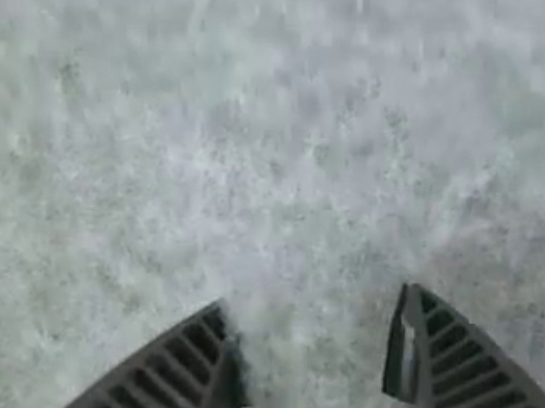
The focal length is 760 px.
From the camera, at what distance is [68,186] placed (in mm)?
200

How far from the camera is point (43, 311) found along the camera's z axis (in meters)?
0.188

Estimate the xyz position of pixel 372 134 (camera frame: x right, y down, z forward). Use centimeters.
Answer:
(2.6, -1.8, 19.4)

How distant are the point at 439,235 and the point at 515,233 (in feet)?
0.059

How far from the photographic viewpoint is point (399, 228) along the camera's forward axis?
0.183 m

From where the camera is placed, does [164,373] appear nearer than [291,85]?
Yes

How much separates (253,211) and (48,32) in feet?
0.271

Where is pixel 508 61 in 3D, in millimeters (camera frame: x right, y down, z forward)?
(62, -38, 196)

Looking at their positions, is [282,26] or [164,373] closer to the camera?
[164,373]

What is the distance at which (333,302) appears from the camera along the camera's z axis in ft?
0.584

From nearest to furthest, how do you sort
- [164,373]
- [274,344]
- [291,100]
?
[164,373] < [274,344] < [291,100]

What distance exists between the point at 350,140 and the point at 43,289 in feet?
0.276

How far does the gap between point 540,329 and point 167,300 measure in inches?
3.42

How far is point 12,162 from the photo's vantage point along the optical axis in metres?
0.205

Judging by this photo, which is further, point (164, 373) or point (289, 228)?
point (289, 228)

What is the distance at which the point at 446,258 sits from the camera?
178 mm

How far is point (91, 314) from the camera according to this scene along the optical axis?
0.186 metres

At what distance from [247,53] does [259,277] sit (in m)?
0.064

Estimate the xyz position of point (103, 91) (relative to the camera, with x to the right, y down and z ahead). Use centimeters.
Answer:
(-4.6, -3.1, 21.0)

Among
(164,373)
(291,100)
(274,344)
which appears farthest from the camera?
(291,100)

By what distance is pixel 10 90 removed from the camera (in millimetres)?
213

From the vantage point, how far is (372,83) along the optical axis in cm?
19.9
